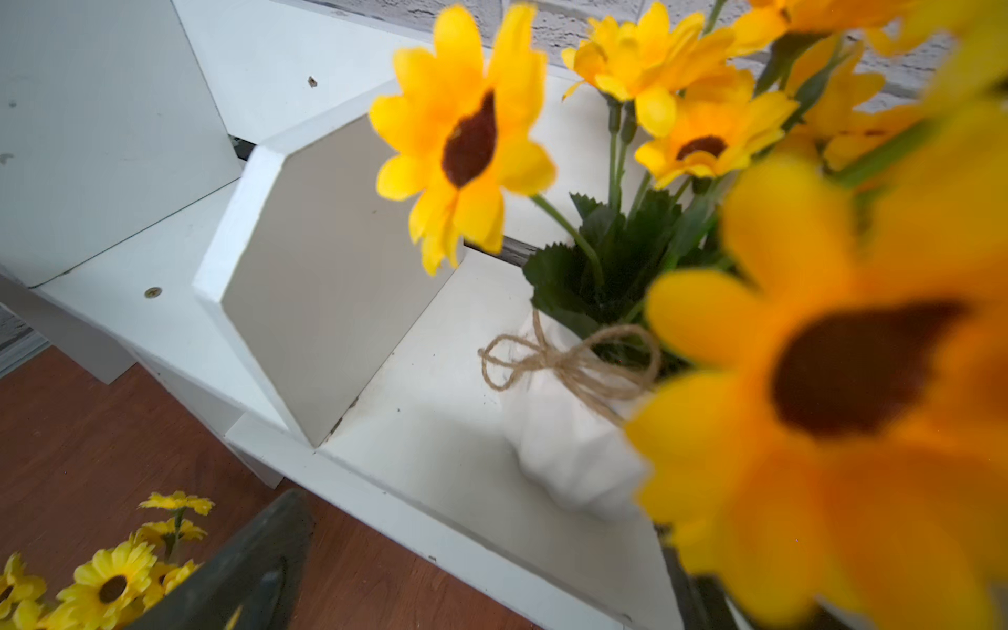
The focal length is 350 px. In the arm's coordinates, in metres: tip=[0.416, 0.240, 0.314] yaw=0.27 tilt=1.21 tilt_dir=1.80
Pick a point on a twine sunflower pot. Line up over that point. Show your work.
Twine sunflower pot: pixel (579, 458)
Spot straight below the gripper: (450, 616)
Error right in the image ≈ 0.032 m
Error up in the image ≈ 0.021 m
Image right, in the arm's axes = (cos(yaw), sin(yaw)) = (cos(0.27), sin(0.27)) = (0.964, 0.267)
Image up, in the arm's axes = (-sin(yaw), cos(yaw)) = (-0.267, 0.964)
Move = error right · image right + error up · image up = 0.032 · (0.964, 0.267) + 0.021 · (-0.267, 0.964) = (0.025, 0.029) m
New position = tip + move = (0.416, 0.240) + (0.025, 0.029) = (0.441, 0.269) m
Distance to move = √(0.025² + 0.029²) = 0.038 m
Lined up before the move (within 0.02 m)? 0.038 ≥ 0.02, so no
